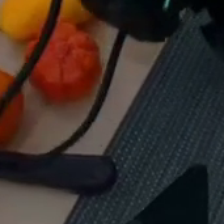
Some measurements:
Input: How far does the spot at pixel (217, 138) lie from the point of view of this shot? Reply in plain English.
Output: The camera is separated from the spot at pixel (217, 138) by 17.8 in.
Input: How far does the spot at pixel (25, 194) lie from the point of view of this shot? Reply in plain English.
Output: The camera is separated from the spot at pixel (25, 194) by 17.0 in.
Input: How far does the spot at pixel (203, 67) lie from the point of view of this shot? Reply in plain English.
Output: The camera is separated from the spot at pixel (203, 67) by 19.1 in.
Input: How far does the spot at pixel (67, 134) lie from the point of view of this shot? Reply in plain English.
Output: The camera is separated from the spot at pixel (67, 134) by 18.0 in.
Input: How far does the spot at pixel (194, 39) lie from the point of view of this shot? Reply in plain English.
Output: The camera is separated from the spot at pixel (194, 39) by 19.7 in.
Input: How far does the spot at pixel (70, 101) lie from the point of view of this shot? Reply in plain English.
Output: The camera is separated from the spot at pixel (70, 101) by 18.4 in.
